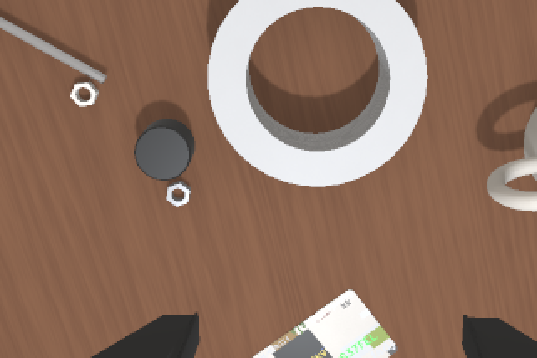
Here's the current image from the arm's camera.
Operator: Along the approach axis, how far is the card at pixel [322, 355] ahead of the jaws?
Options: 6.5 inches | 12.9 inches | 25.7 inches
Robot: 12.9 inches
Operator: Figure out the distance from the fingertips to the roll of tape at pixel [343, 143].
Options: 11.5 inches | 5.8 inches
Robot: 11.5 inches
Operator: Am I supposed to move up or down in my camera frame to point at the card at pixel [322, 355]?
Options: down | up
Robot: down
Operator: Is the nut at pixel [178, 186] sitting left or right of the fingertips?
Options: left | right
Robot: left
Operator: the cylinder at pixel [164, 149] less than 9 inches from the end effector fingertips
Options: No | Yes
Robot: No
Operator: Does the hand's line of travel pass the point at [283, 153] at a distance of 0.78 inches or less?
Options: Yes | No
Robot: No
Operator: Is the nut at pixel [77, 97] on the left or right of the gripper as seen in the photo?
Options: right | left
Robot: left
